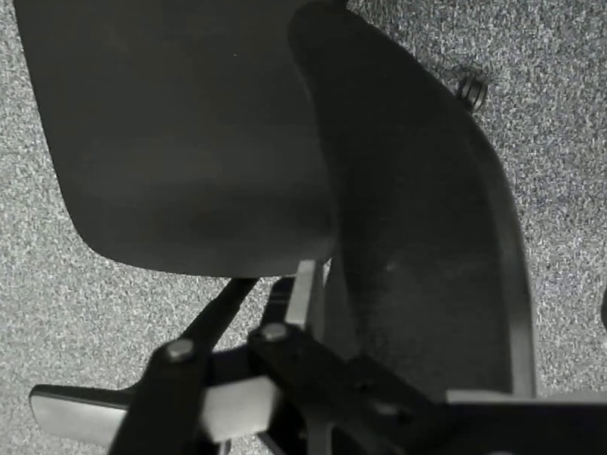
Judging from the image, how far is point (81,9) from point (136,73) in centimeters? Digits only.
Answer: 9.2
So how far is point (566,280) from point (213,169) in centimeters? Digits only.
Answer: 91.3
Give me the range from the camera to point (191,292). Answer in centimeters. Digits only.
Answer: 148.0
Compared with point (213,169), is point (566,280) closer to the camera?
Answer: no
I'd like to know which is nearer the camera: point (73,271) or point (136,73).
Answer: point (136,73)
Find out if point (310,169) is farther than 30 cm from the camera
Answer: yes
For this image, determine the depth of point (81,9). Answer in centimeters. Digits only.
Answer: 64.7
